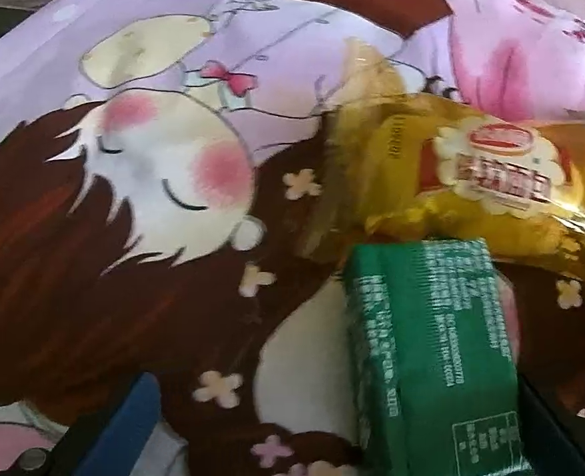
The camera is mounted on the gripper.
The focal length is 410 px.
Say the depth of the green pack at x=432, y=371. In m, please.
0.091 m
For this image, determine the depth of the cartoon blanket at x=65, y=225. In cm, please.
13.3 cm
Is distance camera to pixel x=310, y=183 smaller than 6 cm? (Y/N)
N
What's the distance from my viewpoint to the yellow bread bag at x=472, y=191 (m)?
0.097 m
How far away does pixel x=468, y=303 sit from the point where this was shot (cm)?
9.8 cm
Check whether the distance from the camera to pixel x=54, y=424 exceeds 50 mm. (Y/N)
Y
